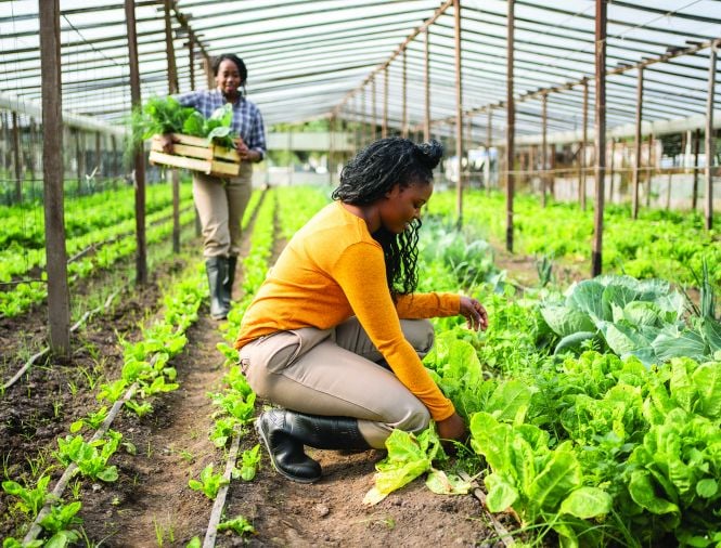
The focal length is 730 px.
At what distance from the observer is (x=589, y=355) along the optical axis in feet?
9.98

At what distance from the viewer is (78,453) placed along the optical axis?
8.83 ft

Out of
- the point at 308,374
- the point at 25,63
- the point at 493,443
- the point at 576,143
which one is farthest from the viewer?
the point at 576,143

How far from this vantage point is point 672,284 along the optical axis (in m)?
5.77

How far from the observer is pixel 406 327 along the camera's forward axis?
3178 millimetres

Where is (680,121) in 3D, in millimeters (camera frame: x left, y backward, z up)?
(-5640, -12828, 2686)

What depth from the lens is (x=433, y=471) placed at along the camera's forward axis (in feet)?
8.44

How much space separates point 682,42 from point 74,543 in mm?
8262

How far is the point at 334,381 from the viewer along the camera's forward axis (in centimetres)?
274

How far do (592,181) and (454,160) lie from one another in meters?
17.6

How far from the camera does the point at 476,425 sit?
2361 mm

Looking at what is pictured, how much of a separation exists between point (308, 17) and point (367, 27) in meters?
1.37

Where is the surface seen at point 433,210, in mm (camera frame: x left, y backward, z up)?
(-1334, -13359, 1165)

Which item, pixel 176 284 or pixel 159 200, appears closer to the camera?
pixel 176 284

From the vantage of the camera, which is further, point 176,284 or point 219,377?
point 176,284

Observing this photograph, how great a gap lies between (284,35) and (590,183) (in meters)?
13.3

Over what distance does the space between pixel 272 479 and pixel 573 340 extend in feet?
5.17

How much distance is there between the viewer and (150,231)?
1050 cm

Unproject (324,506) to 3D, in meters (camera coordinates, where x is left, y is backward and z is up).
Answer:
(0.13, -2.62, -0.84)

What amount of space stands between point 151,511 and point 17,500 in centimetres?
45

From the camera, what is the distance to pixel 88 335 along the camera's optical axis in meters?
4.84

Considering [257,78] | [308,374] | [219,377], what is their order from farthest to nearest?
[257,78] > [219,377] > [308,374]
